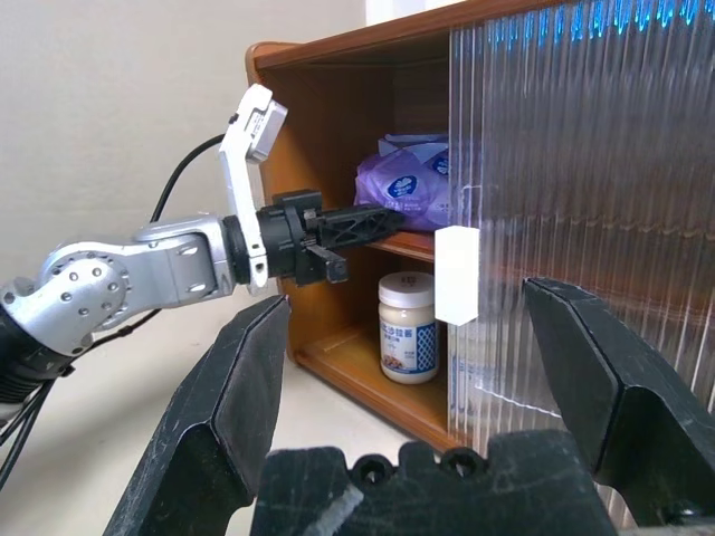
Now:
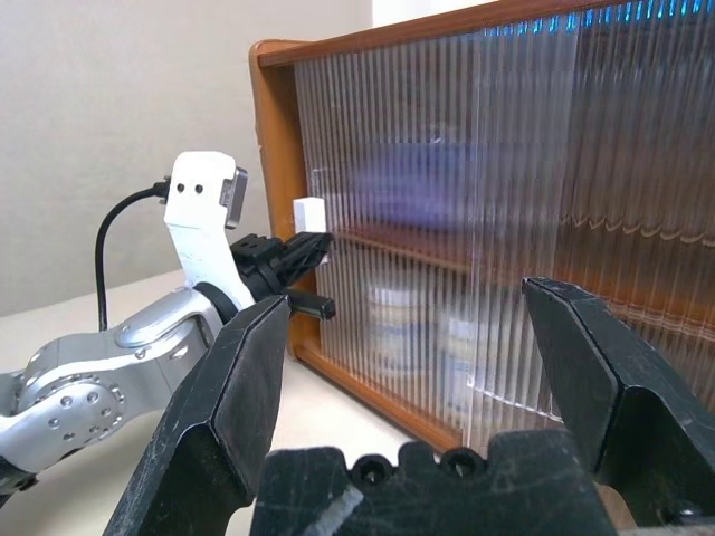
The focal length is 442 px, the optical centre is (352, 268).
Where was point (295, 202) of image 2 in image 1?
moved
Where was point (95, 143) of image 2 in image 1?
[92, 153]
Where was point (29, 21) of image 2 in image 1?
[25, 33]
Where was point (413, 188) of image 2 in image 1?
moved
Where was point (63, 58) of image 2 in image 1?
[59, 69]
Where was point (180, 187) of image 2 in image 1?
moved
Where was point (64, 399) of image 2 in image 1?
moved
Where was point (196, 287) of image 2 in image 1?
moved
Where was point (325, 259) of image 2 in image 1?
moved
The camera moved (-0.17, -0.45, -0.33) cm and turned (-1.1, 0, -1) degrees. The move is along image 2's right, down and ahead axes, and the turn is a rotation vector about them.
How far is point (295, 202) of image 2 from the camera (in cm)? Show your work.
In image 1: it moved, so can't triangulate
Depth ≈ 35.1 cm
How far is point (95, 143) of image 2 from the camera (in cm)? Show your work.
In image 1: (92, 153)
Lens distortion: small
Without the rotation = (92, 153) rotated by (1.1, 0, 1) degrees = (93, 139)
Disparity in y = 139 − 143 = -4 px, too small to triangulate
Depth ≈ 64.8 cm
